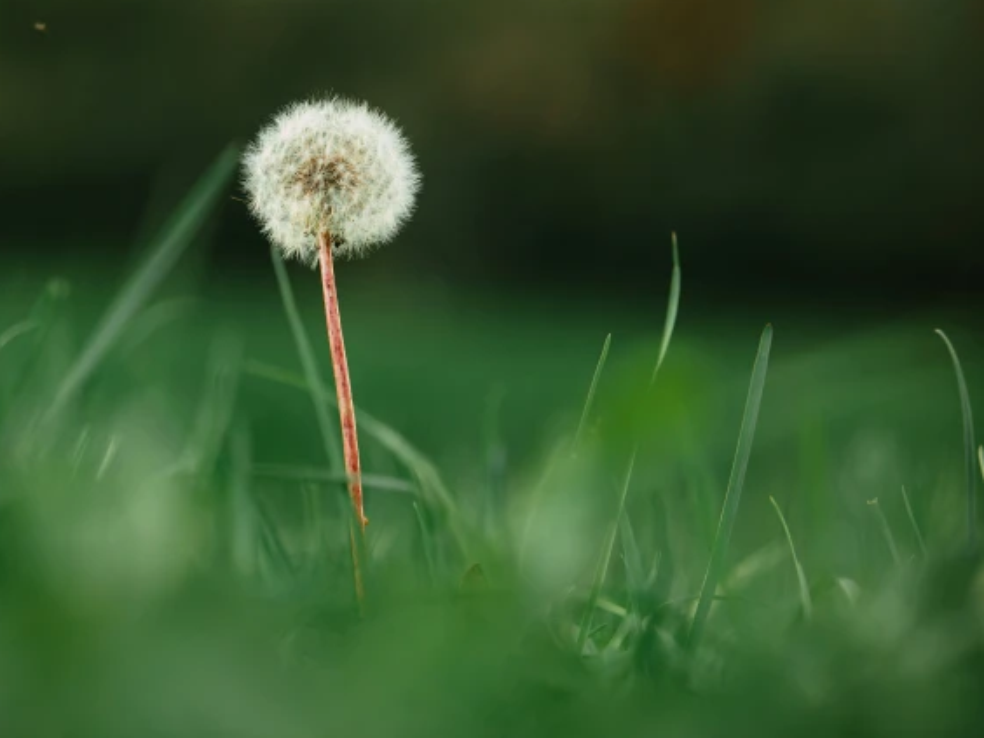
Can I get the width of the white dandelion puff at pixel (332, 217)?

about 37 mm

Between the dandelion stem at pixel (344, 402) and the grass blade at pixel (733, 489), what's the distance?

about 88 mm

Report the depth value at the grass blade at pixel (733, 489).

about 407 mm

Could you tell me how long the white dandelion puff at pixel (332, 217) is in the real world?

about 129 mm

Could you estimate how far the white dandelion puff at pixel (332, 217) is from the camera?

about 469 mm

